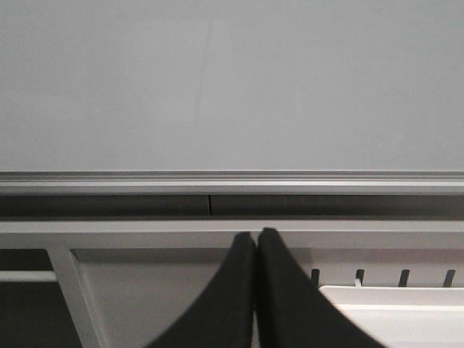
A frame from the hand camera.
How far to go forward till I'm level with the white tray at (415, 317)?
The white tray at (415, 317): 176 millimetres.
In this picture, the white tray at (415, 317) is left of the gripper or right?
Confirmed: right.
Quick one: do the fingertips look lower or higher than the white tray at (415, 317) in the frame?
In the frame, the fingertips appear higher than the white tray at (415, 317).
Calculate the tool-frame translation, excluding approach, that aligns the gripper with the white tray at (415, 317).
It's 141 millimetres right and 188 millimetres down in the gripper's frame.
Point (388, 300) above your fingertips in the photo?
No.
